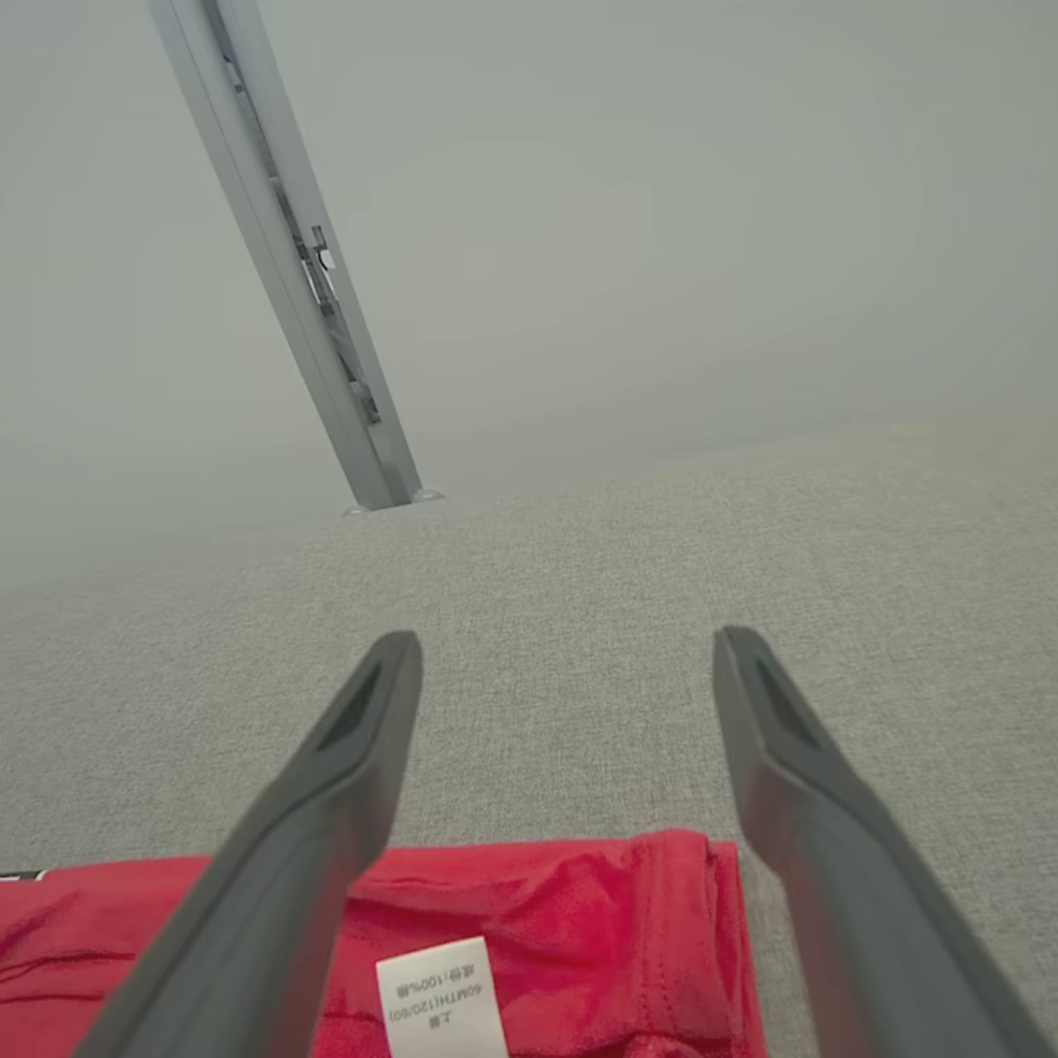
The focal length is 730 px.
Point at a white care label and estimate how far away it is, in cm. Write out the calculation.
Location: (437, 979)
Endpoints: (383, 1019), (496, 996)
Size in the image = √((496 − 383)² + (1019 − 996)²) = 115 px
Actual size ≈ 2.5 cm
Depth = focal length × actual size ÷ size in the image = 730 × 2.5 ÷ 115 = 15.9 cm
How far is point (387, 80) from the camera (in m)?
0.557
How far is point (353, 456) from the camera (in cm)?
74.3
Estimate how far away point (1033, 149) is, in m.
0.548
